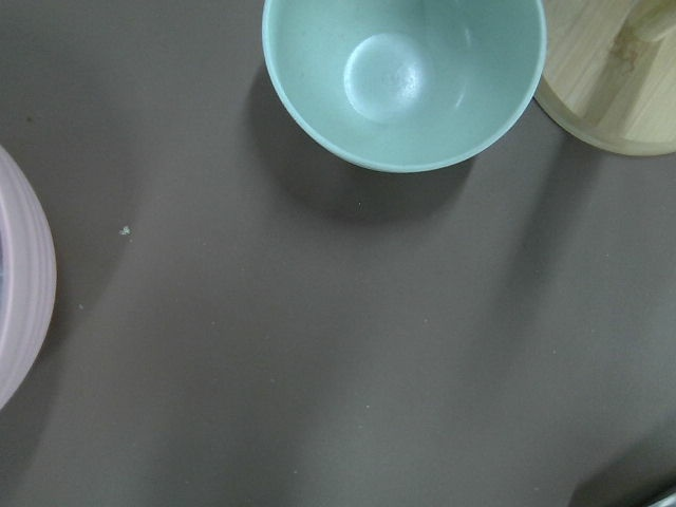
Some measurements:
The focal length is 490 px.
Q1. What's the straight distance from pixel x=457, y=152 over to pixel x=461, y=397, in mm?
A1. 139mm.

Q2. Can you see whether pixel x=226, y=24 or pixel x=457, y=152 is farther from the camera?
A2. Pixel x=226, y=24.

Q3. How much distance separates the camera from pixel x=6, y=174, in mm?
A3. 197mm.

